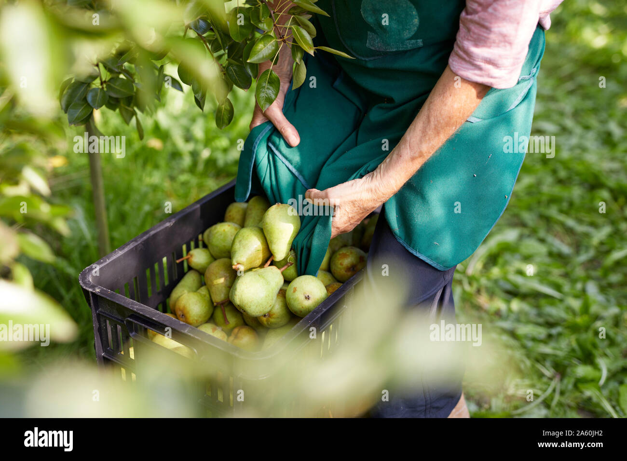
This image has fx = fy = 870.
object length the pear @ (281, 228) - 0.1 metres
camera-to-black plastic crate distance - 1.2 metres
the black plastic crate physical width - 0.4 metres
